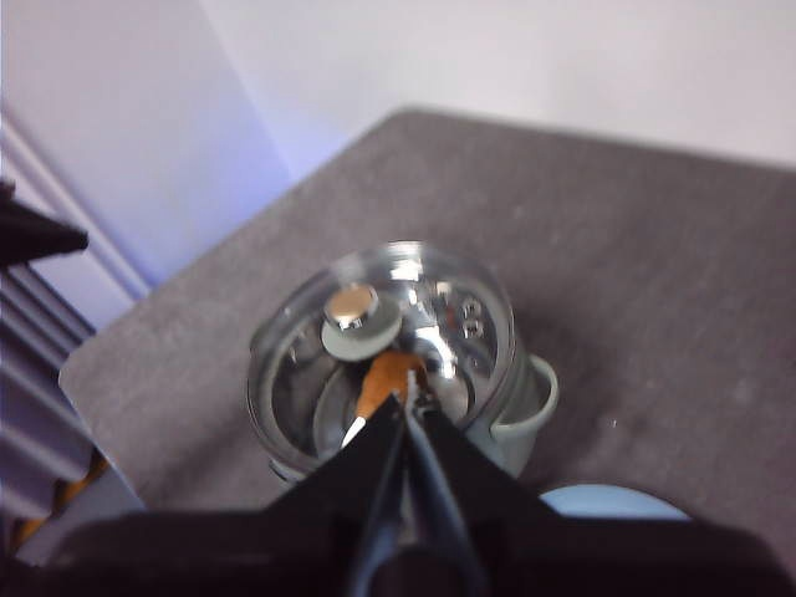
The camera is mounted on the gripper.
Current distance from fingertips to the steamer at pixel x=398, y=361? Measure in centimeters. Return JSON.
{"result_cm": 37.9}
